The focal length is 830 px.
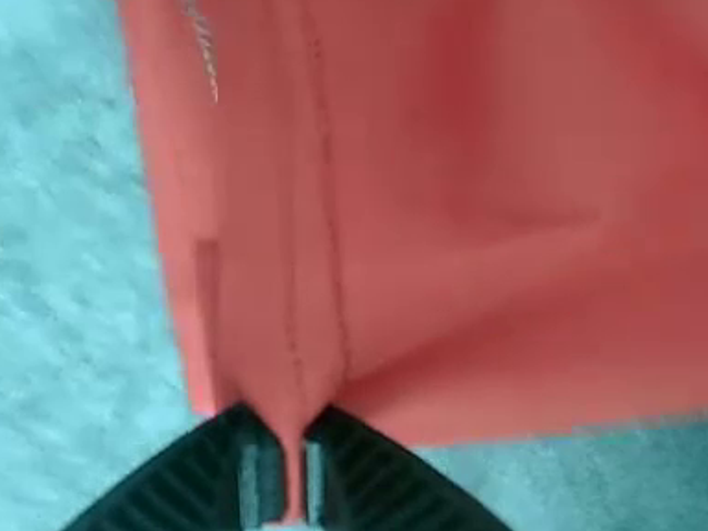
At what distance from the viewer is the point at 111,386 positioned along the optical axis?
0.192 meters

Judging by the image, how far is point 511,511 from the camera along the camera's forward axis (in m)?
0.216

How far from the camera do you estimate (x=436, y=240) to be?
0.561 feet

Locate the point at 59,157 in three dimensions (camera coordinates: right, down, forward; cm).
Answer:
(-6.0, -2.2, 16.9)

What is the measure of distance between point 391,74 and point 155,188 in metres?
0.053

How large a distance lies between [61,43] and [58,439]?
0.093 meters

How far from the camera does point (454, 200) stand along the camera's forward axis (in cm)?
16.9

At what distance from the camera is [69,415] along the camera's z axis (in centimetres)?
19.5

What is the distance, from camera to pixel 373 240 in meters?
0.170

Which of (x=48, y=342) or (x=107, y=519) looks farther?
(x=48, y=342)

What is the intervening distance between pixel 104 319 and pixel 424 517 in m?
0.106

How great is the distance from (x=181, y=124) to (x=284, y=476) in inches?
2.80

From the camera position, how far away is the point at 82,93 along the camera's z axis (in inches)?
6.48

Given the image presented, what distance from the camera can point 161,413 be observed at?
19.6cm

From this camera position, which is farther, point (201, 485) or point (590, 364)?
point (590, 364)

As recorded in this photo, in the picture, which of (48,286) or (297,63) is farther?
(48,286)

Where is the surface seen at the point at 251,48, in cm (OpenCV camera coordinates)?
(-1.9, -4.0, 15.4)

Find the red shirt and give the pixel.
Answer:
[483, 153]
